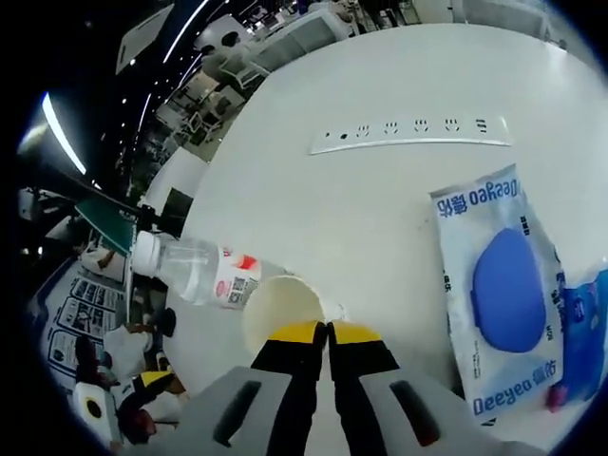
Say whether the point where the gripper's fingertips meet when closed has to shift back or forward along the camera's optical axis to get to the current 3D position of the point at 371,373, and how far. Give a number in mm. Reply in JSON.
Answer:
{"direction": "back", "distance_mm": 67}

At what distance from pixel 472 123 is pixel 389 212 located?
0.18 meters

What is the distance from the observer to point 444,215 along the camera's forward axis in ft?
0.54

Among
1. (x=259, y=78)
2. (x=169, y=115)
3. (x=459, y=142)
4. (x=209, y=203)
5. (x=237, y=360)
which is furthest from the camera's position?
(x=169, y=115)

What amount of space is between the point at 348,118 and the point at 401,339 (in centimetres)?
33.5

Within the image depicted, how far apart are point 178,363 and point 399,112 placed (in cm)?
75.5

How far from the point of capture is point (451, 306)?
135 mm

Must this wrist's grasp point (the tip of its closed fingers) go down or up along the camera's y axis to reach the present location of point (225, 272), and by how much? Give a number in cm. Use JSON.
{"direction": "up", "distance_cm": 2.2}

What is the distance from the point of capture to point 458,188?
15.8 centimetres

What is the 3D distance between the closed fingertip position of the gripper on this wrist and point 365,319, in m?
0.08

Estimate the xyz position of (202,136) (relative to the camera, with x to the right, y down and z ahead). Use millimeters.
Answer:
(-2613, -2105, 3500)

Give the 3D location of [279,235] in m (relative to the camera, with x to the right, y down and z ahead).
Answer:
(-0.061, 0.005, 0.292)

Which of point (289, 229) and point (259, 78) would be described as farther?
point (259, 78)

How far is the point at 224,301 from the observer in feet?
0.50

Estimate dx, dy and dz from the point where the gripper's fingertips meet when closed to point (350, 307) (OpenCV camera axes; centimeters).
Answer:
(1.9, 2.5, 7.5)

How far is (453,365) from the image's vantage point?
125 millimetres

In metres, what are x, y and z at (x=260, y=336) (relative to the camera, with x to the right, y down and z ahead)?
(-0.047, 0.081, 0.135)

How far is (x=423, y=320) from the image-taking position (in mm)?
159

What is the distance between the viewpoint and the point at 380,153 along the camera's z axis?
24.8 centimetres

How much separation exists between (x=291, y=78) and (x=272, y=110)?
0.20 meters

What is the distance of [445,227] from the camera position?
0.533 ft

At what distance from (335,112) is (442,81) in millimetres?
215

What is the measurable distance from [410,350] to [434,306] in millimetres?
48

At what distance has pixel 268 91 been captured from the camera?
59.6 centimetres

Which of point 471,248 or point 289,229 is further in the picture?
point 289,229

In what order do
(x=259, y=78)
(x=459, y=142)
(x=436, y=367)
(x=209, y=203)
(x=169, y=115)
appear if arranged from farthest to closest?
1. (x=169, y=115)
2. (x=259, y=78)
3. (x=209, y=203)
4. (x=459, y=142)
5. (x=436, y=367)
